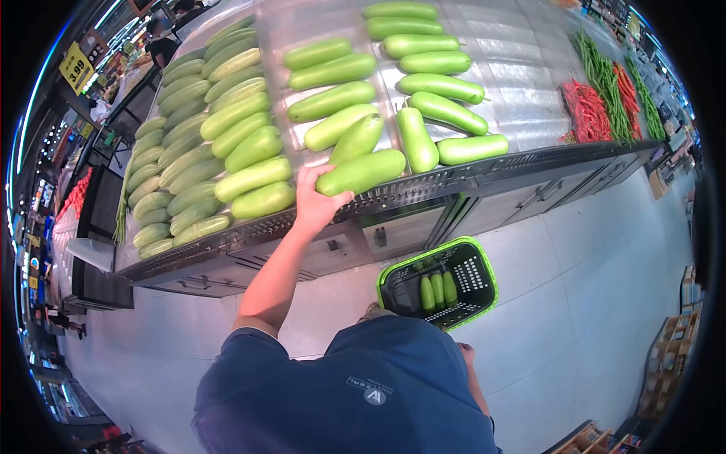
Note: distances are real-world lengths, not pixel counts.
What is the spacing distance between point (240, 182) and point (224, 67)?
0.390 metres

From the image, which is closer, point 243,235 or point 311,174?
point 311,174

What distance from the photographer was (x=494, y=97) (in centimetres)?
52.8

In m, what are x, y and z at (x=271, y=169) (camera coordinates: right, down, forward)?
(-0.215, -0.152, 0.523)

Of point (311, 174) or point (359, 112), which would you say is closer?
point (311, 174)

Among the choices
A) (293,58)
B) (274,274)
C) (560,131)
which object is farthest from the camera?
(560,131)

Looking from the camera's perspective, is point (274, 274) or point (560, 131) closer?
point (274, 274)

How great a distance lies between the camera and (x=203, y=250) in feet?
2.167

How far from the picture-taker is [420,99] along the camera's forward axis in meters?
0.502

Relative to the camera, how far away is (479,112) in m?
0.570

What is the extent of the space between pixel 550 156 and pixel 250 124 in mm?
956

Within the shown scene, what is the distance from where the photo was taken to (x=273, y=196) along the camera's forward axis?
52.3 cm

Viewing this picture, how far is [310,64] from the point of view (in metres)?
0.478

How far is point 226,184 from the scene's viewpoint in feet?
1.732

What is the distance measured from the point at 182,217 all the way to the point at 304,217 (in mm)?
484

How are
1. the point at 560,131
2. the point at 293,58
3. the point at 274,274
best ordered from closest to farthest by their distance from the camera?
the point at 274,274
the point at 293,58
the point at 560,131

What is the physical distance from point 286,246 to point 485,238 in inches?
56.21

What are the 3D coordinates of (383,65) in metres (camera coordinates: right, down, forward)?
(0.069, -0.482, 0.544)

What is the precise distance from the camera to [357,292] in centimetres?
146.8

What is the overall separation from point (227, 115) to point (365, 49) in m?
0.446

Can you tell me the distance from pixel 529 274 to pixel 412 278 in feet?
3.060

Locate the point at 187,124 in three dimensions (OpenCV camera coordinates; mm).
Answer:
(-539, -334, 516)

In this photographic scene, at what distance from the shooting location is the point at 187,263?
0.706 m
